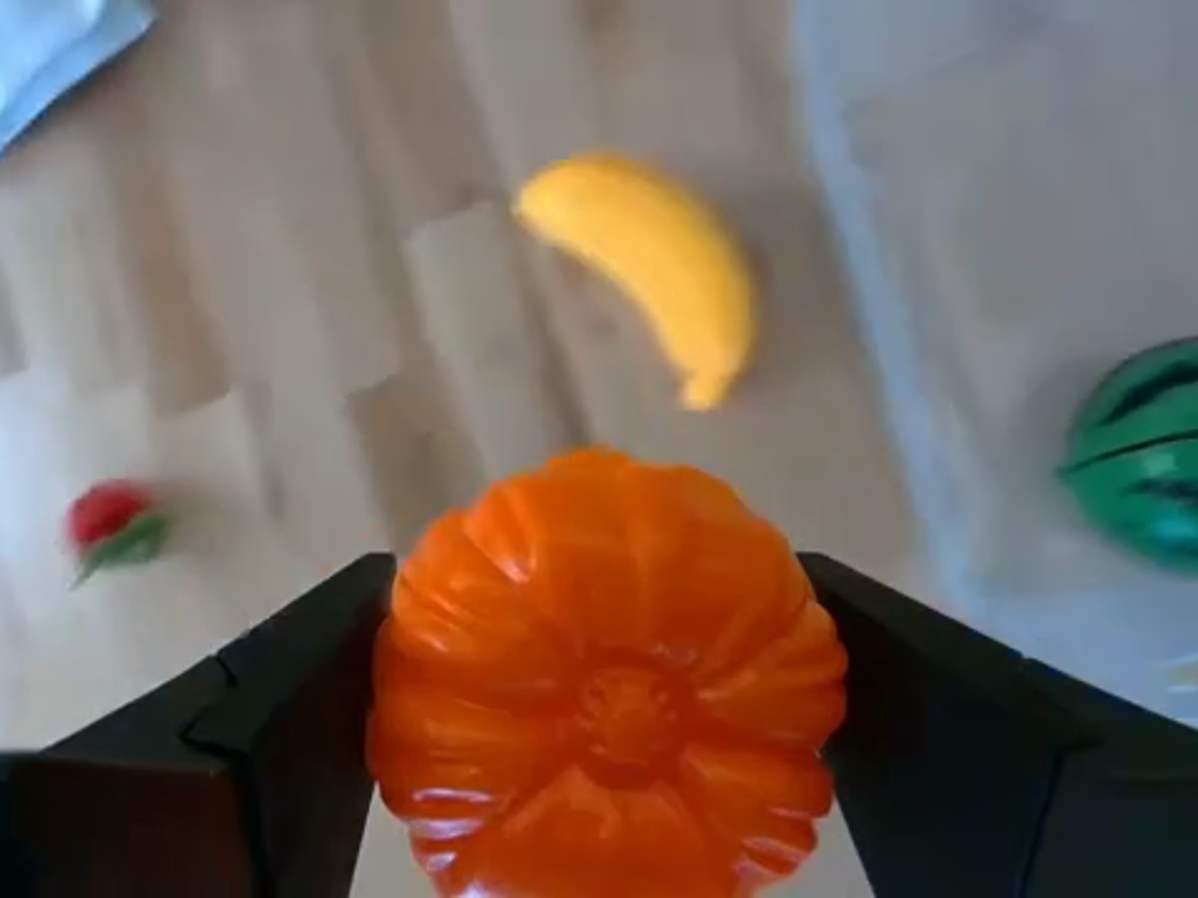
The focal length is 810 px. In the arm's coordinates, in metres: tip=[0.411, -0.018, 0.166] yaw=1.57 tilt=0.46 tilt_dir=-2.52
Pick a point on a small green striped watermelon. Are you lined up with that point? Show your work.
Small green striped watermelon: pixel (1196, 452)
Spot straight below the gripper: (610, 597)
Gap right in the image ≈ 0.127 m
Gap up in the image ≈ 0.022 m
Image right, in the arm's axes = (cos(yaw), sin(yaw)) = (cos(1.57), sin(1.57)) = (0.001, 1.000)
Image up, in the arm's axes = (-sin(yaw), cos(yaw)) = (-1.000, 0.001)
Move = gap right × image right + gap up × image up = 0.127 × (0.001, 1.000) + 0.022 × (-1.000, 0.001) = (-0.022, 0.127) m
Goal = tip + move = (0.411, -0.018) + (-0.022, 0.127) = (0.389, 0.109) m
Distance to move = √((-0.022)² + 0.127²) = 0.129 m
Lined up (within 0.02 m)? 0.129 ≥ 0.02, so no
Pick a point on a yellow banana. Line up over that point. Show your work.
Yellow banana: pixel (605, 208)
Spot straight below the gripper: (610, 597)
Gap right in the image ≈ -0.029 m
Gap up in the image ≈ 0.101 m
Image right, in the arm's axes = (cos(yaw), sin(yaw)) = (cos(1.57), sin(1.57)) = (0.001, 1.000)
Image up, in the arm's axes = (-sin(yaw), cos(yaw)) = (-1.000, 0.001)
Move = gap right × image right + gap up × image up = -0.029 × (0.001, 1.000) + 0.101 × (-1.000, 0.001) = (-0.101, -0.029) m
Goal = tip + move = (0.411, -0.018) + (-0.101, -0.029) = (0.310, -0.047) m
Distance to move = √((-0.101)² + (-0.029)²) = 0.105 m
Lined up already (within 0.02 m)? 0.105 ≥ 0.02, so no
